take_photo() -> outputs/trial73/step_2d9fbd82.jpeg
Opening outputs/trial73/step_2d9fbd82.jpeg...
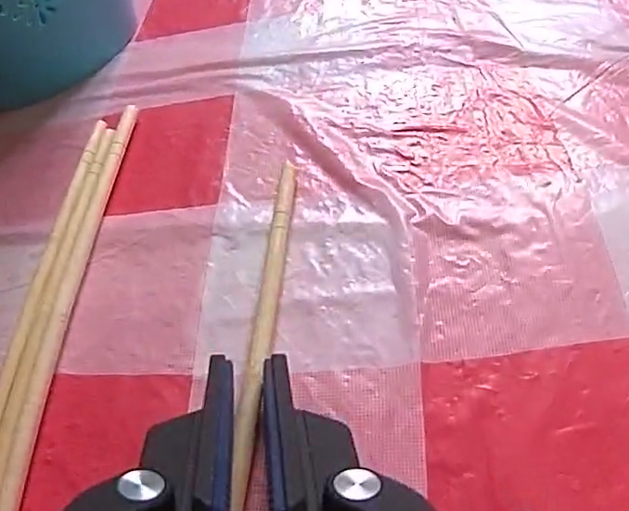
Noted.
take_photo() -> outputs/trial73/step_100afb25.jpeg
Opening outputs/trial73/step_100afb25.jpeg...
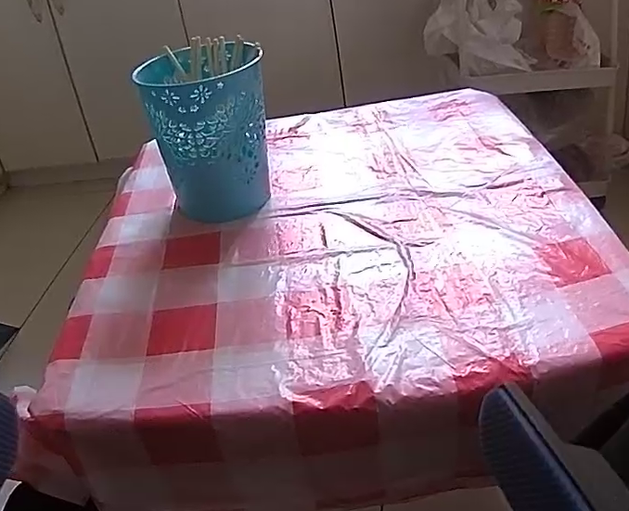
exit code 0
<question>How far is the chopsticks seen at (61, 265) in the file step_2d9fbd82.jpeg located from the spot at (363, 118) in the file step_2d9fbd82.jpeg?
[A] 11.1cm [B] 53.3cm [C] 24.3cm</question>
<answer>A</answer>
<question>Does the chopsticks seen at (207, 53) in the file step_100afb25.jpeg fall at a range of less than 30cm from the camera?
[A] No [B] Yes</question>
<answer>A</answer>
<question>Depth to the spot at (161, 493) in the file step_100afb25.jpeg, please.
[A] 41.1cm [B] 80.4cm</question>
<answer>A</answer>
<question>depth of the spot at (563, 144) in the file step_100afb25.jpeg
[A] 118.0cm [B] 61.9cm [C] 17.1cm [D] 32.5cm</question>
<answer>A</answer>
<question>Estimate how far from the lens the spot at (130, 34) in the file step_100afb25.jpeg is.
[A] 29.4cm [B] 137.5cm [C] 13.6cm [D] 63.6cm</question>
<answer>B</answer>
